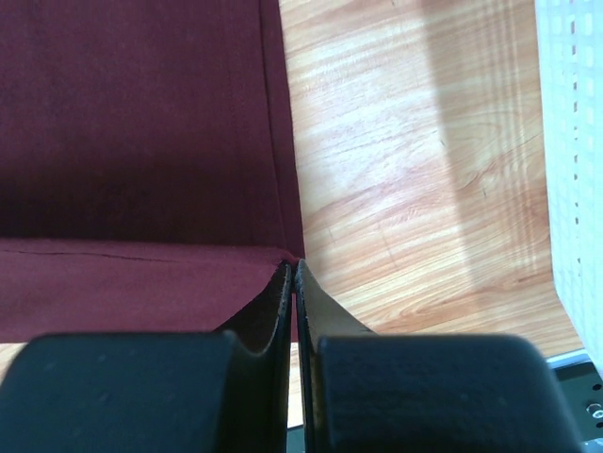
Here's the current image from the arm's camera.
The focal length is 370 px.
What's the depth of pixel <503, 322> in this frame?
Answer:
around 0.246 meters
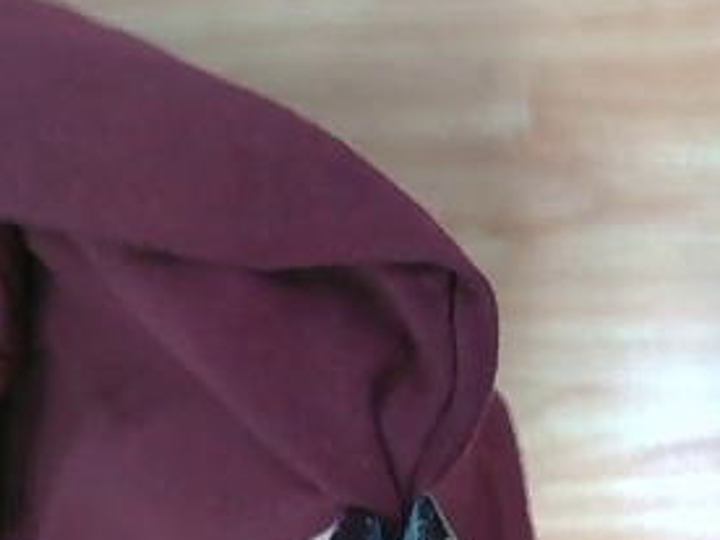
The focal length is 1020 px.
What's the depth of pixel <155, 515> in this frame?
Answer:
around 0.243 meters
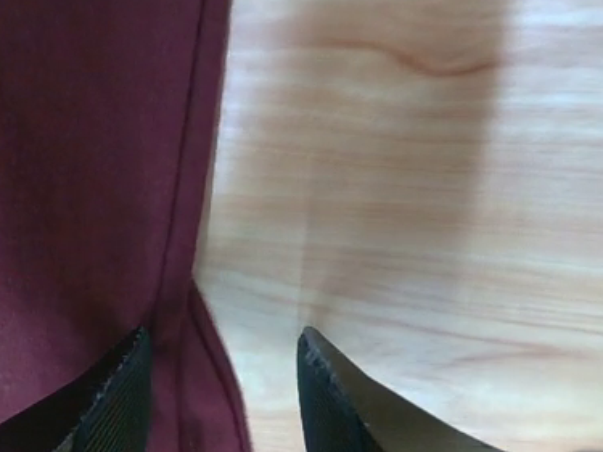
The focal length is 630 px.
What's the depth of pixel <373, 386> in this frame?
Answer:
around 0.108 meters
